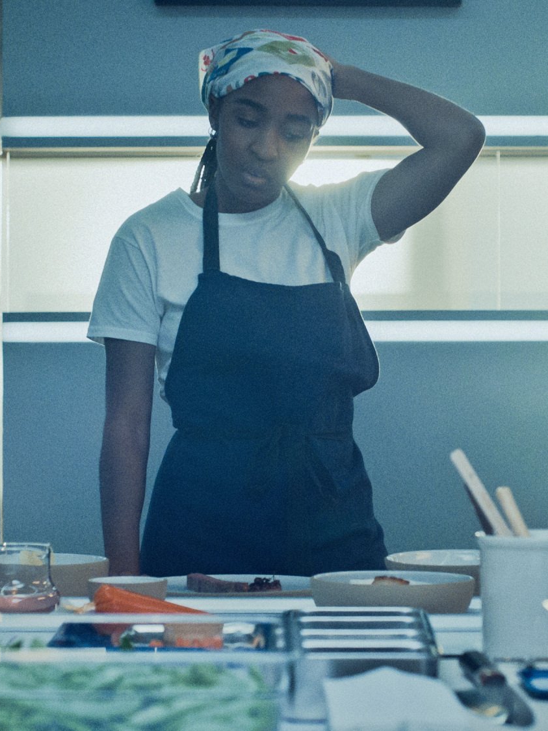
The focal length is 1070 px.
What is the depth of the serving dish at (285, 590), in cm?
125.1
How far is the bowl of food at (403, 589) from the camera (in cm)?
104.6
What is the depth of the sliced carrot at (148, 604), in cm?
91.8
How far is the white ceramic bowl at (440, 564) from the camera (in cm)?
126.5
